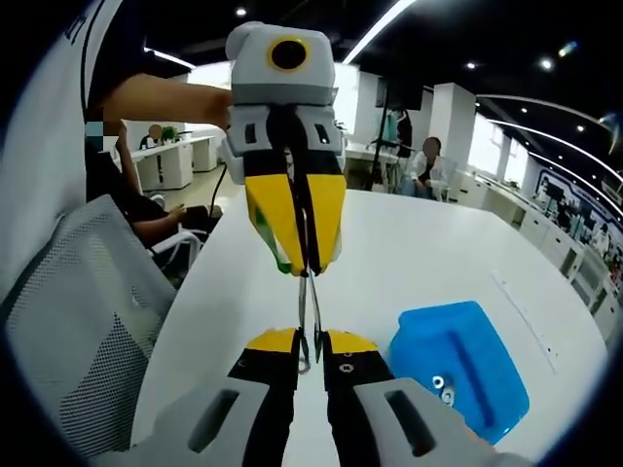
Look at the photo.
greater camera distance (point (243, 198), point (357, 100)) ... Point (357, 100).
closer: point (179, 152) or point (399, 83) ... Point (399, 83).
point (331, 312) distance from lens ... 0.24 meters.
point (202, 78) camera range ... 2.92 meters.
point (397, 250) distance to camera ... 0.38 meters.
